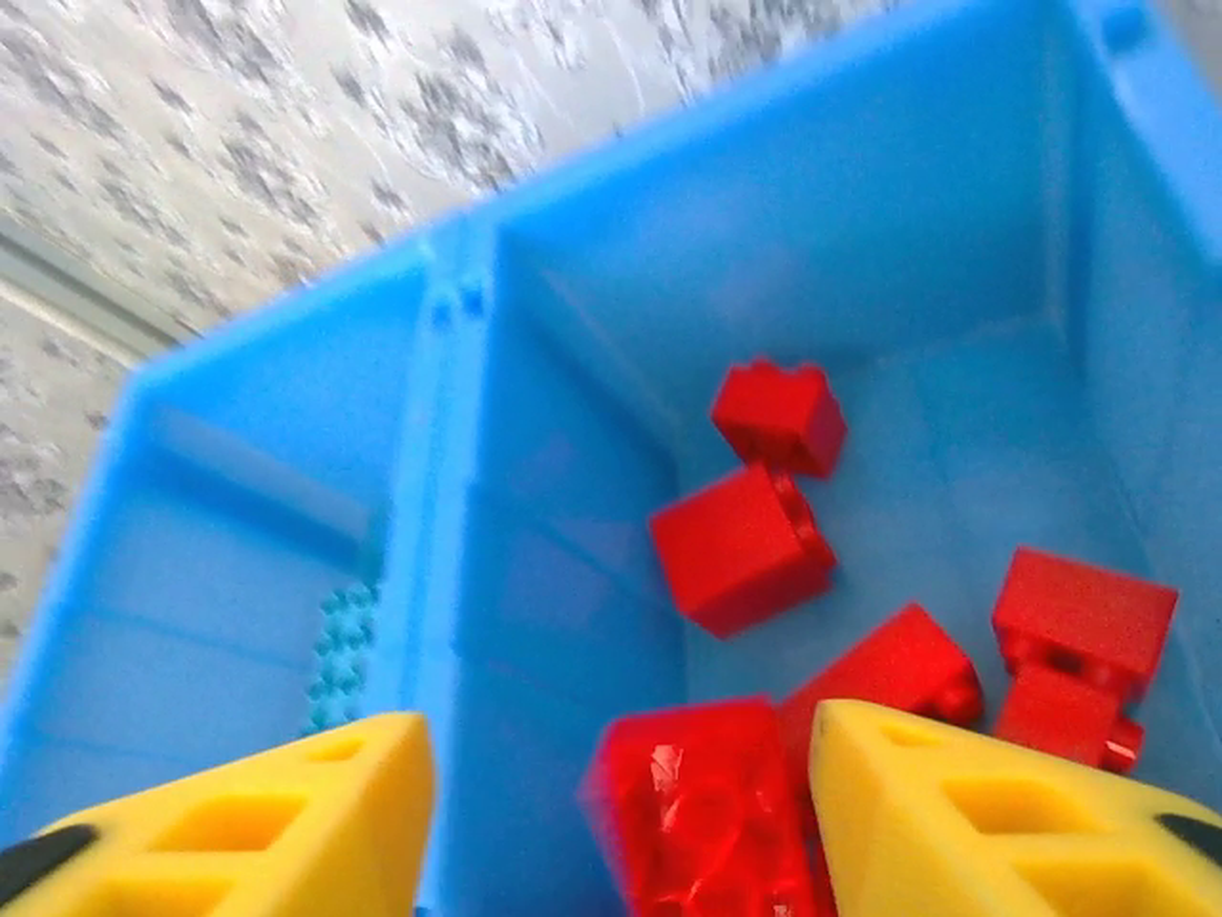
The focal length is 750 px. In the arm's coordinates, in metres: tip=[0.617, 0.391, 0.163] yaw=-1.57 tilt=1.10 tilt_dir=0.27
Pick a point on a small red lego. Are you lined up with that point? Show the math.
Small red lego: at (694, 816)
Spot straight below the gripper: (768, 805)
Offset right in the image ~ -0.013 m
Offset up in the image ~ -0.001 m
Image right, in the arm's axes = (cos(yaw), sin(yaw)) = (cos(-1.57), sin(-1.57)) = (0.001, -1.000)
Image up, in the arm's axes = (-sin(yaw), cos(yaw)) = (1.000, 0.001)
Move = offset right * image right + offset up * image up = -0.013 * (0.001, -1.000) + (-0.001) * (1.000, 0.001) = (-0.001, 0.013) m
Goal = tip + move = (0.617, 0.391) + (-0.001, 0.013) = (0.616, 0.404) m
Distance to move = sqrt((-0.001)**2 + 0.013**2) = 0.013 m
Lined up (within 0.02 m)? 0.013 < 0.02, so yes
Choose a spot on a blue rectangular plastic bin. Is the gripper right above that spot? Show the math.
Blue rectangular plastic bin: at (957, 209)
Spot straight below the gripper: (768, 805)
Offset right in the image ~ 0.066 m
Offset up in the image ~ 0.133 m
Image right, in the arm's axes = (cos(yaw), sin(yaw)) = (cos(-1.57), sin(-1.57)) = (0.001, -1.000)
Image up, in the arm's axes = (-sin(yaw), cos(yaw)) = (1.000, 0.001)
Move = offset right * image right + offset up * image up = 0.066 * (0.001, -1.000) + 0.133 * (1.000, 0.001) = (0.133, -0.066) m
Goal = tip + move = (0.617, 0.391) + (0.133, -0.066) = (0.750, 0.325) m
Distance to move = sqrt(0.133**2 + (-0.066)**2) = 0.148 m
Lined up (within 0.02 m)? 0.148 >= 0.02, so no
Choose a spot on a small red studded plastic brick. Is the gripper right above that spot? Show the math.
Small red studded plastic brick: at (1079, 619)
Spot straight below the gripper: (768, 805)
Offset right in the image ~ 0.062 m
Offset up in the image ~ 0.037 m
Image right, in the arm's axes = (cos(yaw), sin(yaw)) = (cos(-1.57), sin(-1.57)) = (0.001, -1.000)
Image up, in the arm's axes = (-sin(yaw), cos(yaw)) = (1.000, 0.001)
Move = offset right * image right + offset up * image up = 0.062 * (0.001, -1.000) + 0.037 * (1.000, 0.001) = (0.037, -0.062) m
Goal = tip + move = (0.617, 0.391) + (0.037, -0.062) = (0.654, 0.329) m
Distance to move = sqrt(0.037**2 + (-0.062)**2) = 0.072 m
Lined up (within 0.02 m)? 0.072 >= 0.02, so no
